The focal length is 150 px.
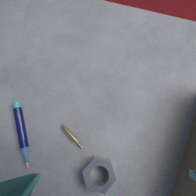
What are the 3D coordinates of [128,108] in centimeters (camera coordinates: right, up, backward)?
(4.6, -1.6, -23.1)

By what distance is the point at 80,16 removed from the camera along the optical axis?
0.837 ft

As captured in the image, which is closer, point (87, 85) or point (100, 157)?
point (100, 157)

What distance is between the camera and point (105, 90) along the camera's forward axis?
23.5cm

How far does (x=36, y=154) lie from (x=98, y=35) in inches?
8.06

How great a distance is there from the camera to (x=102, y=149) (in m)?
0.220

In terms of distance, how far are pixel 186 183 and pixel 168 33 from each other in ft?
0.723

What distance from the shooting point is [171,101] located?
0.233 m

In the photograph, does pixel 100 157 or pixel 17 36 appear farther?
pixel 17 36

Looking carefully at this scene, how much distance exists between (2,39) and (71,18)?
0.376ft

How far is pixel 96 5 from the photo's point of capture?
25.9 cm

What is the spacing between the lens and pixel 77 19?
0.834 ft

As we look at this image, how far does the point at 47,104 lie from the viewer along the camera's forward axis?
0.754 ft

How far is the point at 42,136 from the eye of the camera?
0.729 feet

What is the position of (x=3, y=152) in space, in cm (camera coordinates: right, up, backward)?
(-13.2, -7.7, -21.8)

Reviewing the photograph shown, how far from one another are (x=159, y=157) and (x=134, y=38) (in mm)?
186

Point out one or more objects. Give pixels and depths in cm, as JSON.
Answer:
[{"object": "plug", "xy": [71, 135], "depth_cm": 21.6}, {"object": "nut", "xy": [101, 183], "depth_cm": 20.0}, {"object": "marker", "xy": [21, 130], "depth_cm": 21.2}]
